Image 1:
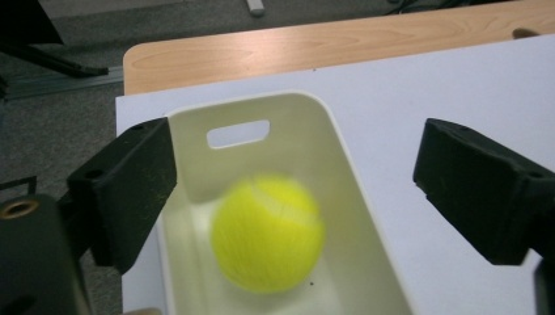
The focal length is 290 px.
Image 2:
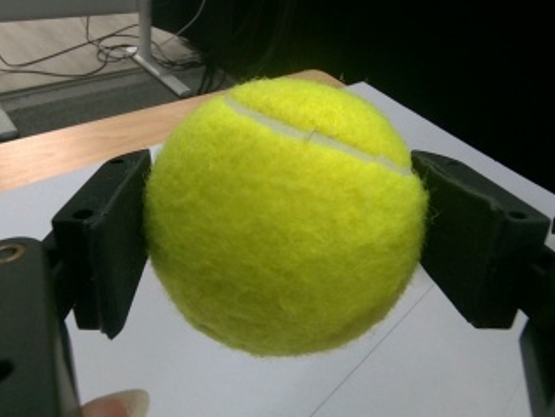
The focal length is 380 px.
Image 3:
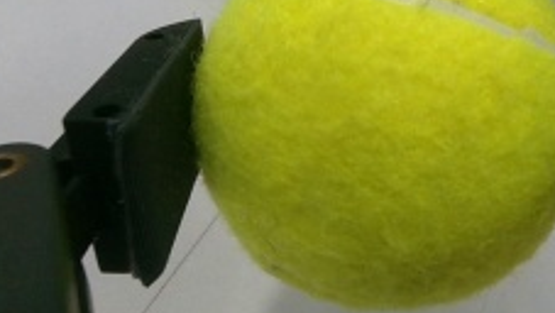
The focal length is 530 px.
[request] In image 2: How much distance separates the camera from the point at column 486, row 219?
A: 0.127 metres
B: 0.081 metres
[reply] B
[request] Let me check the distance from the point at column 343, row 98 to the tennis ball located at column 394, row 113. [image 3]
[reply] 0.008 metres.
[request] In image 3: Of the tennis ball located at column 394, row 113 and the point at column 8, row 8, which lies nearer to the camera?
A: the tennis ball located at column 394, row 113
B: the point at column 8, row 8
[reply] A
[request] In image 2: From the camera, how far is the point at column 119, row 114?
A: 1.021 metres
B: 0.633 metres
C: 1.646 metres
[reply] C
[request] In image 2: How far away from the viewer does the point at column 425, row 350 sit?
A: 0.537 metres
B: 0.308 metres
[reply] B
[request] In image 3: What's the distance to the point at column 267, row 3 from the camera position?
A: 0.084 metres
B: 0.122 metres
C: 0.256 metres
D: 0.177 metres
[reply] A
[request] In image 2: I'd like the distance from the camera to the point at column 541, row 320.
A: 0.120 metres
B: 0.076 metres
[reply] B
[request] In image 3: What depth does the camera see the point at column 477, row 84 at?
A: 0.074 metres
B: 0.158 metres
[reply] A
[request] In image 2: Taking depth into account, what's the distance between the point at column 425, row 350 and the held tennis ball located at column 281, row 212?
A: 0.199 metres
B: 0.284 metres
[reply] B
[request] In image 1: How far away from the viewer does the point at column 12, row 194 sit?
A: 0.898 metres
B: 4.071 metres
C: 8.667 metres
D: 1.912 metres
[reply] A
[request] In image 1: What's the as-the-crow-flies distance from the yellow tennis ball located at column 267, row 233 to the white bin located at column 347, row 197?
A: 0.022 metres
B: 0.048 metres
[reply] B
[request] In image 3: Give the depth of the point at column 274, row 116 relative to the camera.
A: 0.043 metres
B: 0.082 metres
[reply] B
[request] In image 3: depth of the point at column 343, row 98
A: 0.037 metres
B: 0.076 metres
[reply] B
